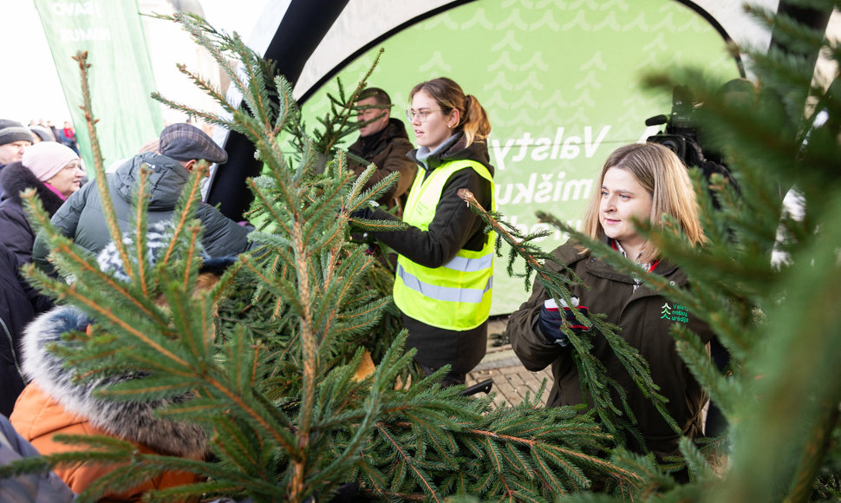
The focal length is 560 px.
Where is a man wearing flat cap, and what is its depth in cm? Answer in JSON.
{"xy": [160, 198], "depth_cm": 170.0}
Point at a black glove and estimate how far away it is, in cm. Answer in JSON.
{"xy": [560, 319], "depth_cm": 122.4}
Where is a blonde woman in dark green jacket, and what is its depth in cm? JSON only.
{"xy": [625, 294], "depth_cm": 132.4}
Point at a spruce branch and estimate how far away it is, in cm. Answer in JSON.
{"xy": [578, 342], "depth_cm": 116.9}
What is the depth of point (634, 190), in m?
1.331
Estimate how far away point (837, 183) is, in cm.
49.5
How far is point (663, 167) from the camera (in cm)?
131.2
